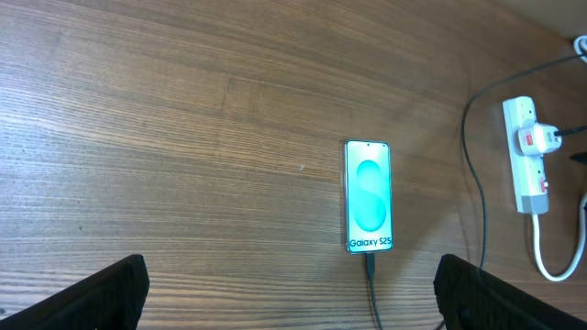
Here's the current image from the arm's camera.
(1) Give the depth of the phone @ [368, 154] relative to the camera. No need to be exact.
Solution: The camera is 40 cm from the phone @ [368, 154].
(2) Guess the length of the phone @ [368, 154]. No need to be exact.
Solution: Probably 15 cm.
